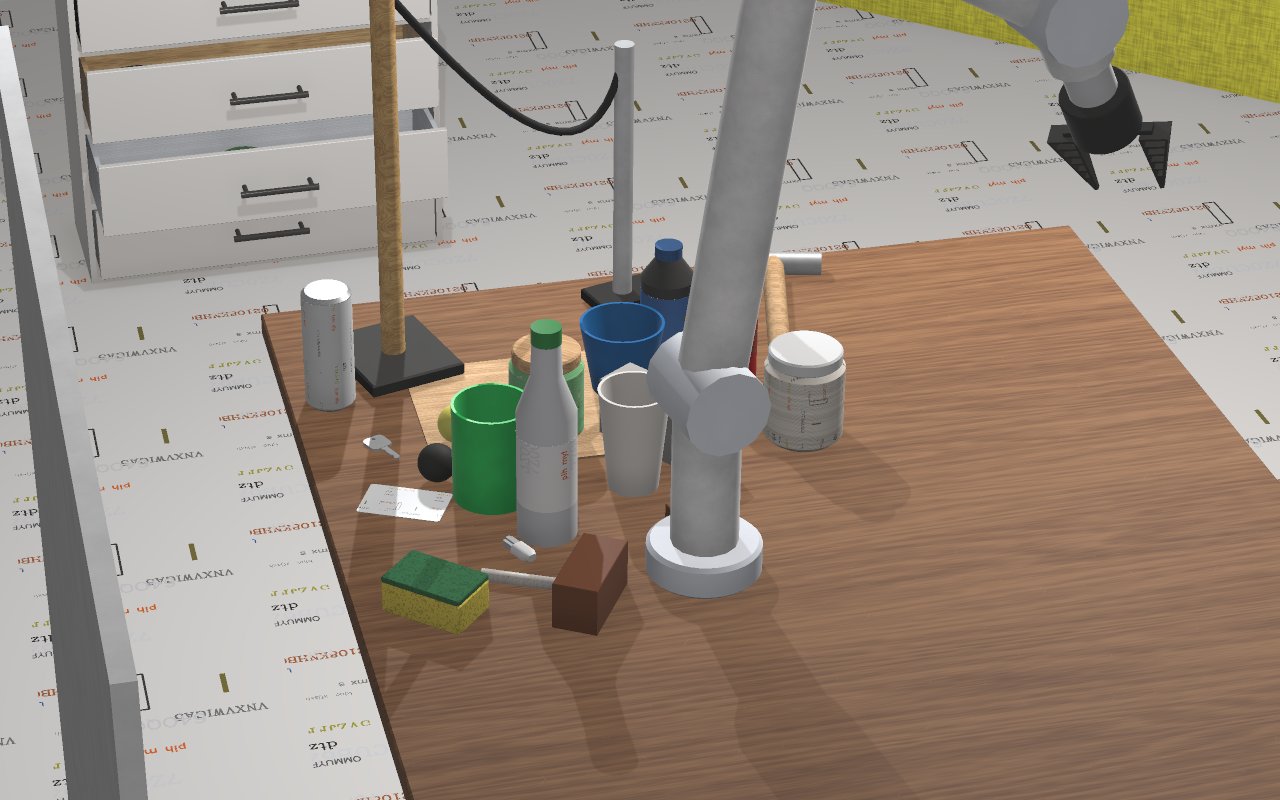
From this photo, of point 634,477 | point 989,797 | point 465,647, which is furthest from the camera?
point 634,477

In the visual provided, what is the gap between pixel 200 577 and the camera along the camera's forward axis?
442.1 cm

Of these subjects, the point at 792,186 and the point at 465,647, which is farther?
the point at 792,186

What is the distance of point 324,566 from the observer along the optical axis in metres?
4.449

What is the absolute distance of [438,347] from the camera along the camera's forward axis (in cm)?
334.7

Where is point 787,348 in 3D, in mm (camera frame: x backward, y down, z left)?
(-3178, -53, -151)

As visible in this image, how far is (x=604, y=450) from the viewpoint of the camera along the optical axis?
122.72 inches

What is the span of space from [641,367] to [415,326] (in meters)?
0.305

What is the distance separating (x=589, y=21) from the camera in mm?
6156

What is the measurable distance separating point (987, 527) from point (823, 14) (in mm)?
3246

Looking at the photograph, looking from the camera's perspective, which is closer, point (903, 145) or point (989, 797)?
point (989, 797)

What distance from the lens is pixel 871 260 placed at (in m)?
3.571

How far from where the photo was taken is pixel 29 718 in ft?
13.530

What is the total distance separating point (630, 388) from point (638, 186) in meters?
2.425

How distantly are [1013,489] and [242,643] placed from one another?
58.61 inches

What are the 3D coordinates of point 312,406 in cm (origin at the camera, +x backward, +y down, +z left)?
(-326.1, 0.7, 34.5)

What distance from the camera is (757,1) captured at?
270.9cm
